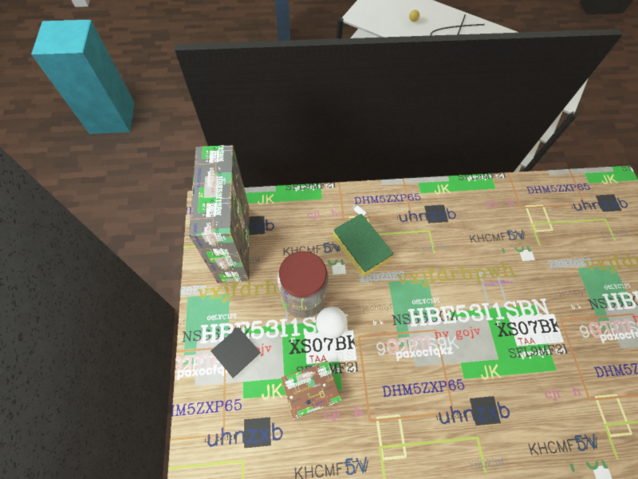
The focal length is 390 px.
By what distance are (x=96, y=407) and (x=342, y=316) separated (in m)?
0.71

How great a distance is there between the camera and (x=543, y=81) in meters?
1.05

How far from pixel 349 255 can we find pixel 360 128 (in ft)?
1.69

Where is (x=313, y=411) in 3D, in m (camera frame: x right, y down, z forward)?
(-0.010, 0.284, 0.650)

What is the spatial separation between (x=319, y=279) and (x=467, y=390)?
1.101 feet

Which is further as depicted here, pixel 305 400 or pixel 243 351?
pixel 243 351

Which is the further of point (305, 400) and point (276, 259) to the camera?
point (276, 259)

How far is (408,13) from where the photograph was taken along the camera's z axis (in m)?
1.43

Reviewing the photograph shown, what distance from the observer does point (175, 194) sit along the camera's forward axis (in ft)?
6.20

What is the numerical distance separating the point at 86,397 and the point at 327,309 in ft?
2.16

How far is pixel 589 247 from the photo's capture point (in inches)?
32.54

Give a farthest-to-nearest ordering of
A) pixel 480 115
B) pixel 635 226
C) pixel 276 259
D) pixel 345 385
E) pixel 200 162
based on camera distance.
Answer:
pixel 480 115, pixel 635 226, pixel 276 259, pixel 345 385, pixel 200 162

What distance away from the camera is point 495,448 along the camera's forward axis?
657mm

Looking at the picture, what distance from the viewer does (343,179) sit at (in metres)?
1.38

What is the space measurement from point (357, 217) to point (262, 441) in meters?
0.44

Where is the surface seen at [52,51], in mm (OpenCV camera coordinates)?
(-1088, -766, 1608)

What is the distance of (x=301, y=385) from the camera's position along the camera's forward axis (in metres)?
0.67

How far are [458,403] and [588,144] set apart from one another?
79.07 inches

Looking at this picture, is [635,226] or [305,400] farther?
[635,226]

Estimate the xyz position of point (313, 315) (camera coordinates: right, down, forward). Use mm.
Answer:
(-10, 144, 747)

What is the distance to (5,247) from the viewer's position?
2.307ft

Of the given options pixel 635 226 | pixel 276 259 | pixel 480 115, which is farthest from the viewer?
pixel 480 115

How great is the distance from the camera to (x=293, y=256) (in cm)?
65.7
